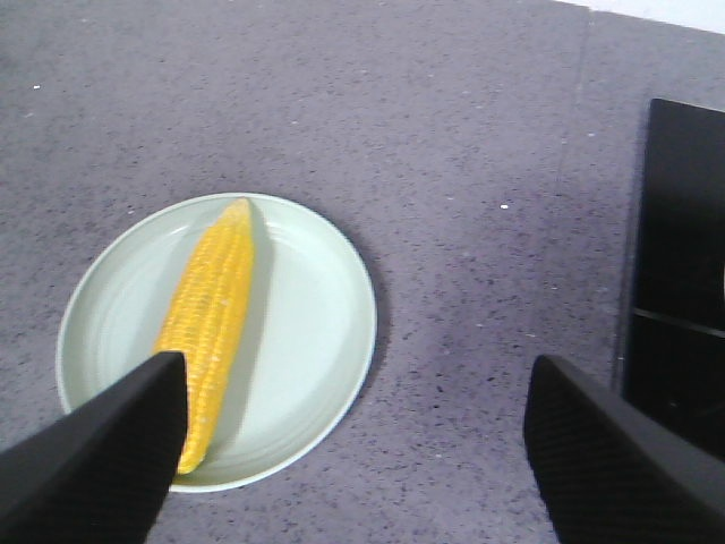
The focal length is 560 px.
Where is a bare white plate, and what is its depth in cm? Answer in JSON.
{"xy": [300, 367], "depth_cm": 35.8}
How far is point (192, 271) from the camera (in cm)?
34.8
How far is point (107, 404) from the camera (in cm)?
9.1
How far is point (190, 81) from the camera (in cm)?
49.6
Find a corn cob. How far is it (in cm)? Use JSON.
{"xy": [202, 328], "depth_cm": 32.5}
